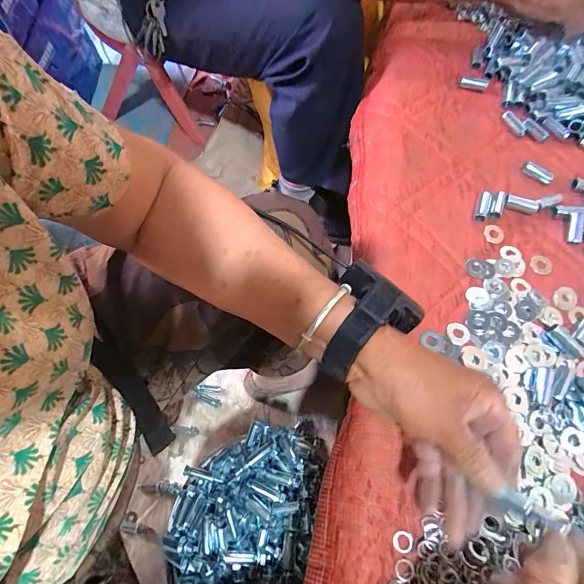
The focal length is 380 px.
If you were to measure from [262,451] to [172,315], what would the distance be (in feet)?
0.735

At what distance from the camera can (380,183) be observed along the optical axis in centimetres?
43.4

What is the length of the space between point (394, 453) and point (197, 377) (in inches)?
9.04

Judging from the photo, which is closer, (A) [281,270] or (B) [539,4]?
(A) [281,270]

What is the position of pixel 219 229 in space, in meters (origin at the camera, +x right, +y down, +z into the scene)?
(-0.058, -0.050, 0.300)

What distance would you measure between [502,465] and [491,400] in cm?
4.2

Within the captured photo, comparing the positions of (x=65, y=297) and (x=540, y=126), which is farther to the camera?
(x=540, y=126)

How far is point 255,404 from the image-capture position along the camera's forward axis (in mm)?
796

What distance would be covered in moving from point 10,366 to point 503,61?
0.617 m

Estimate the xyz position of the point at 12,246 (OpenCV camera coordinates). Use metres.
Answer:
(-0.171, -0.028, 0.231)

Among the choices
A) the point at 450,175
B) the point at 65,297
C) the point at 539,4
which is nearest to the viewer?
the point at 65,297

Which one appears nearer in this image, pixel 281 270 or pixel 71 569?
pixel 281 270

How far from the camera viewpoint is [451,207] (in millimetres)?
410

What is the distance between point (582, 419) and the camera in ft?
1.071

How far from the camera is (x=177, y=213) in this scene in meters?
0.300

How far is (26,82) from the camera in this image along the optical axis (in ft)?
0.696

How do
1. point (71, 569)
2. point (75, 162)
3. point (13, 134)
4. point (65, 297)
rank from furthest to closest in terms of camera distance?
point (71, 569)
point (65, 297)
point (75, 162)
point (13, 134)

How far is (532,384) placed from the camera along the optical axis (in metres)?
0.335

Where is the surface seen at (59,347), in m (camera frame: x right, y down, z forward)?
(-0.164, 0.039, 0.266)

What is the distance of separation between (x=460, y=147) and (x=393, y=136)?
78mm

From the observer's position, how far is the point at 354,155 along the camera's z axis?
0.518m

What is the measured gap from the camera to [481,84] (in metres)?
0.487

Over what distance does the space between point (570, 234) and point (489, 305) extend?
13.2cm
